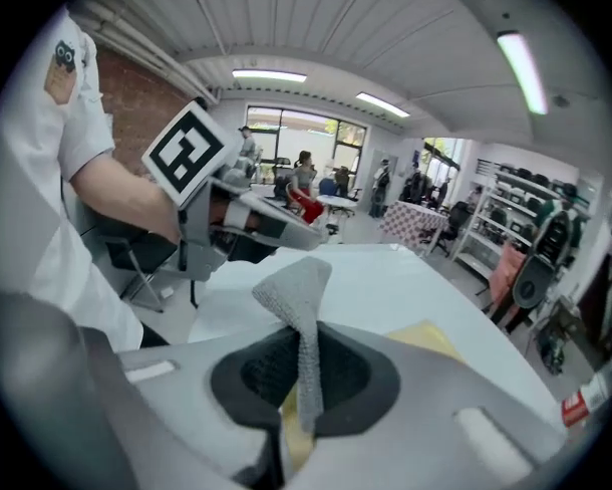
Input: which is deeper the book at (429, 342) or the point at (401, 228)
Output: the point at (401, 228)
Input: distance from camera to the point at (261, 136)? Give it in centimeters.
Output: 363.9 cm
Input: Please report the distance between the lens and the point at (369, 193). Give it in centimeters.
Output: 435.3 cm
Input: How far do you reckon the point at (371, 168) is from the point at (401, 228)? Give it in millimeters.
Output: 2956 mm
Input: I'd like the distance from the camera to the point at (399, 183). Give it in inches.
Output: 170.9 in
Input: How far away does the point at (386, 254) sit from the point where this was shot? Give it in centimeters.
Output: 45.3 cm
